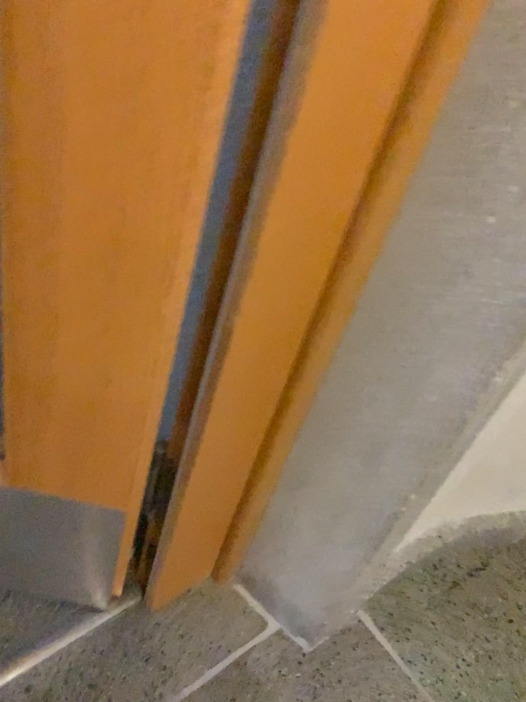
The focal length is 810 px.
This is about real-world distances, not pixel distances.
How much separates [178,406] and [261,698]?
548mm

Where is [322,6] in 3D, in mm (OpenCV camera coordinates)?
(42, -243, 567)

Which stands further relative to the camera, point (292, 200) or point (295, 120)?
point (292, 200)

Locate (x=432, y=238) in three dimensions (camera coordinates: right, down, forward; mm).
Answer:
(159, -105, 759)

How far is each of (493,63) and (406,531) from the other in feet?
2.04

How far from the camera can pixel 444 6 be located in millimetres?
612

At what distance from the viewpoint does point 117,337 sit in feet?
2.66

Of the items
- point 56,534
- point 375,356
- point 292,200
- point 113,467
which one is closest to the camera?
point 292,200

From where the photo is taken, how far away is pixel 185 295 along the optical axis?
90 centimetres

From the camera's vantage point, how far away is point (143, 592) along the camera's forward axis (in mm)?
1271

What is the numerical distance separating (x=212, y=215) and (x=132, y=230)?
0.24 feet

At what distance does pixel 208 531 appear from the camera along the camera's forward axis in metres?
1.20

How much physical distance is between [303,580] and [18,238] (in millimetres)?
730

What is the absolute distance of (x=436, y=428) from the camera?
89 cm

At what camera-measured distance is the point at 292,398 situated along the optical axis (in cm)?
100

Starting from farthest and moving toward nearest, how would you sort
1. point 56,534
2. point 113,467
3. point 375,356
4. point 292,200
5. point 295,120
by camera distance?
point 56,534, point 113,467, point 375,356, point 292,200, point 295,120

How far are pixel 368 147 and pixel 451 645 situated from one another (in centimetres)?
98

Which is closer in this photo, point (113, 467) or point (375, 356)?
point (375, 356)

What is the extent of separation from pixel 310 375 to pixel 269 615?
0.56 m

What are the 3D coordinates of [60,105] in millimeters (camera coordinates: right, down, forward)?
(-153, -185, 606)

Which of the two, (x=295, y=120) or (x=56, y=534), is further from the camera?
(x=56, y=534)

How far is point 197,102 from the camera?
2.00ft

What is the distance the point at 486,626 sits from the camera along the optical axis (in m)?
1.42
